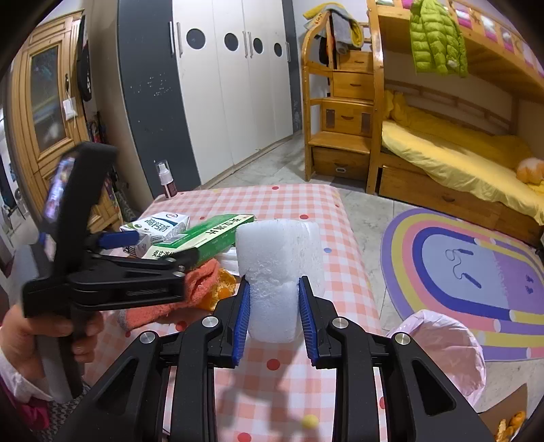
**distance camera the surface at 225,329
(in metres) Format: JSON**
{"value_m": 0.076}

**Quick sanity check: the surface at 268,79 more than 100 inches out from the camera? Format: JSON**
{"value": false}

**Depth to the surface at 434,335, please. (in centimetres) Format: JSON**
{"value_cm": 31.8}

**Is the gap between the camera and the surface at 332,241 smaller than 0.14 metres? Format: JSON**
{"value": false}

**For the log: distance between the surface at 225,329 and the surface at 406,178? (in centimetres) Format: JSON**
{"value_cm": 130.8}

